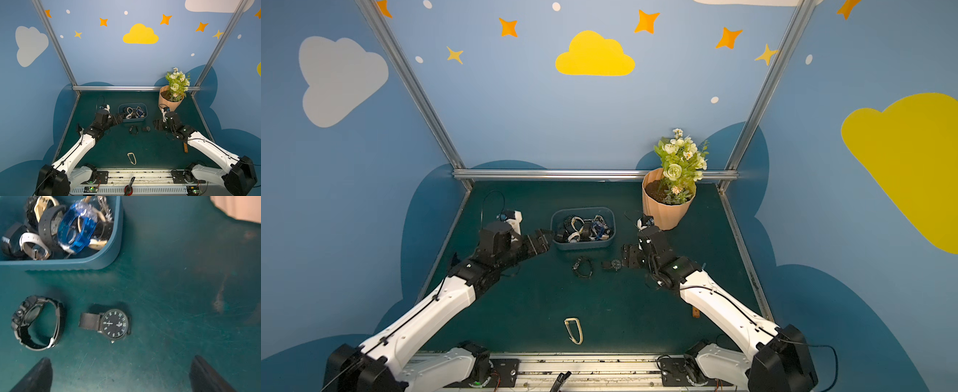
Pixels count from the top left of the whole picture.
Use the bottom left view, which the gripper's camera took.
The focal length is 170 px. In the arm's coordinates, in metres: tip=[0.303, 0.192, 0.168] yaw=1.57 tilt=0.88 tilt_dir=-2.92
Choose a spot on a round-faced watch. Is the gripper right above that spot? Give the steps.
Round-faced watch: at (114, 324)
Where the gripper would land: (146, 358)
Error right in the picture ≈ -0.042 m
Error up in the picture ≈ 0.042 m
Picture right, in the arm's axes = (cos(yaw), sin(yaw)) = (cos(1.57), sin(1.57)) = (0.001, 1.000)
Picture up, in the arm's axes = (-sin(yaw), cos(yaw)) = (-1.000, 0.001)
Move = error right × picture right + error up × picture up = -0.042 × (0.001, 1.000) + 0.042 × (-1.000, 0.001) = (-0.042, -0.042) m
New position = tip + move = (0.303, 0.192) + (-0.042, -0.042) = (0.261, 0.150) m
Distance to move = √((-0.042)² + (-0.042)²) = 0.059 m
Lined up (within 0.02 m)? 0.059 ≥ 0.02, so no
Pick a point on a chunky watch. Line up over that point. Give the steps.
Chunky watch: at (37, 323)
Where the gripper would land: (146, 358)
Error right in the picture ≈ -0.182 m
Error up in the picture ≈ 0.049 m
Picture right, in the arm's axes = (cos(yaw), sin(yaw)) = (cos(1.57), sin(1.57)) = (0.001, 1.000)
Picture up, in the arm's axes = (-sin(yaw), cos(yaw)) = (-1.000, 0.001)
Move = error right × picture right + error up × picture up = -0.182 × (0.001, 1.000) + 0.049 × (-1.000, 0.001) = (-0.049, -0.182) m
New position = tip + move = (0.303, 0.192) + (-0.049, -0.182) = (0.254, 0.010) m
Distance to move = √((-0.049)² + (-0.182)²) = 0.188 m
Lined up before the move (within 0.02 m)? 0.188 ≥ 0.02, so no
